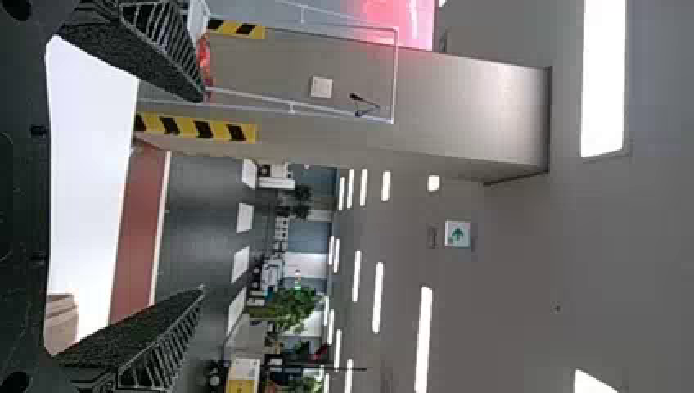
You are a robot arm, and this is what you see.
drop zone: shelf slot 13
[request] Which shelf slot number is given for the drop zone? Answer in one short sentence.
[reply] The drop zone is shelf slot 13.
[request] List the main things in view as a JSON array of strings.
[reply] ["gripper fingers", "white surface", "striped tape", "pillar", "ceiling lights", "sign with an arrow", "plants"]
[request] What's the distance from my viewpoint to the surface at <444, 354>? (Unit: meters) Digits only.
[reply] 3.63
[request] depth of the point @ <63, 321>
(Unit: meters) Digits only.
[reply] 0.37
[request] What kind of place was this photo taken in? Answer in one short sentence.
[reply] It was taken indoors in a large, open office-like room.
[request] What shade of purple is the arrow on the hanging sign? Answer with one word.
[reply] Green
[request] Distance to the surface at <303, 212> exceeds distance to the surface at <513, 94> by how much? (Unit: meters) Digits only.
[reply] 9.48
